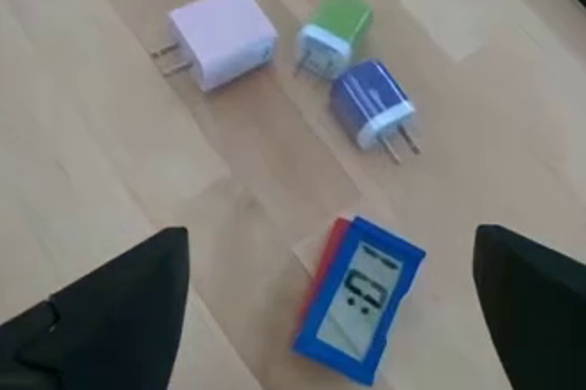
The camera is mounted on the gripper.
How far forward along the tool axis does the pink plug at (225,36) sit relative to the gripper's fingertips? Approx. 19.3 centimetres.
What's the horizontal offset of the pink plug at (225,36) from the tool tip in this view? 4.1 centimetres to the left.
